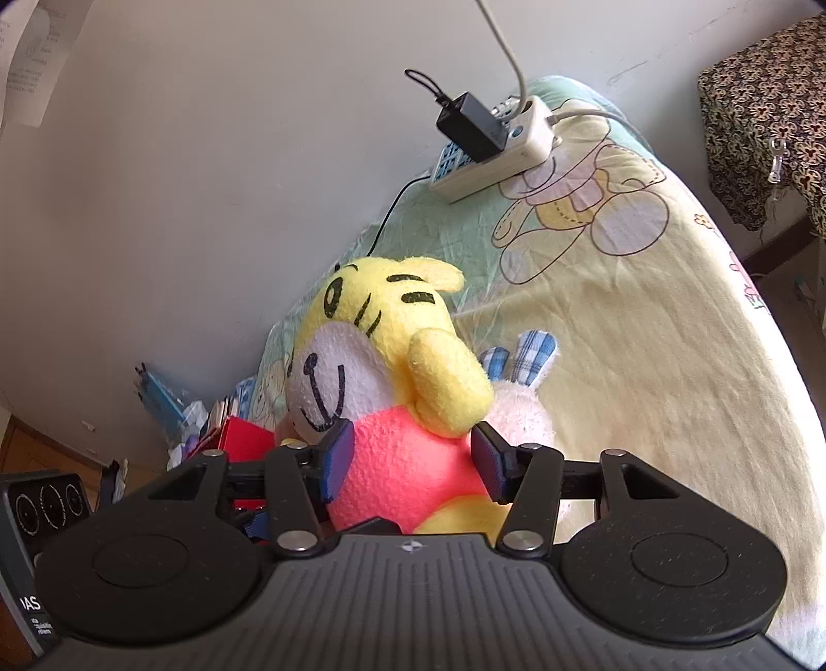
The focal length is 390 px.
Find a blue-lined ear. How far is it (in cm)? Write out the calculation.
Location: (537, 346)
Edge pixels: (515, 353), (551, 362)
Size in pixels = sqrt((551 - 515)**2 + (362 - 353)**2) = 37 px
Actual size ~ 2.5 cm
Depth = focal length * actual size / size in pixels = 390 * 2.5 / 37 = 26.4 cm
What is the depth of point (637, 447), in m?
0.176
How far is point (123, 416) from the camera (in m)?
1.252
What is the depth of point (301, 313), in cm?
71.4
